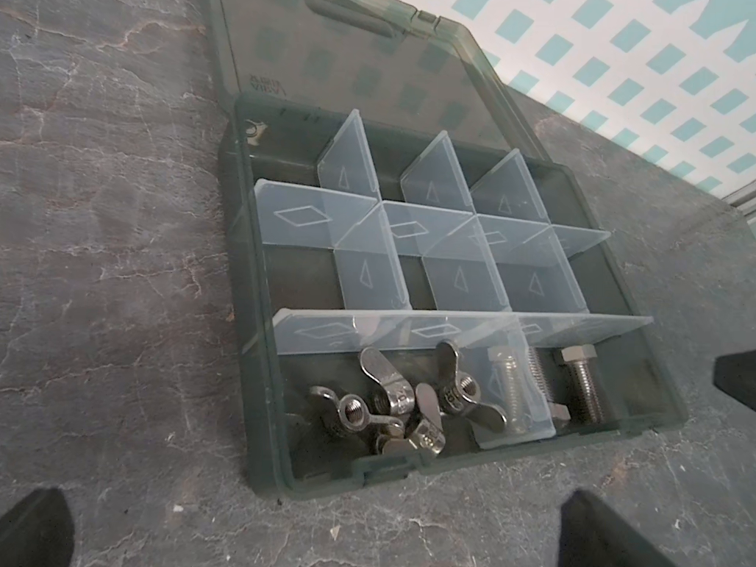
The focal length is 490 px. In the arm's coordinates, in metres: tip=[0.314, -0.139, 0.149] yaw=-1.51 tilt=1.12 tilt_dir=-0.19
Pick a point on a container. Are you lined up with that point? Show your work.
Container: pixel (409, 225)
Where the gripper would land if it went straight down: (146, 564)
Offset right in the image ≈ 0.123 m
Offset up in the image ≈ 0.167 m
Image right, in the arm's axes = (cos(yaw), sin(yaw)) = (cos(-1.51), sin(-1.51)) = (0.061, -0.998)
Image up, in the arm's axes = (-sin(yaw), cos(yaw)) = (0.998, 0.061)
Move = offset right × image right + offset up × image up = 0.123 × (0.061, -0.998) + 0.167 × (0.998, 0.061) = (0.174, -0.113) m
Goal = tip + move = (0.314, -0.139) + (0.174, -0.113) = (0.488, -0.252) m
Distance to move = √(0.174² + (-0.113)²) = 0.207 m
Lined up (within 0.02 m)? 0.207 ≥ 0.02, so no
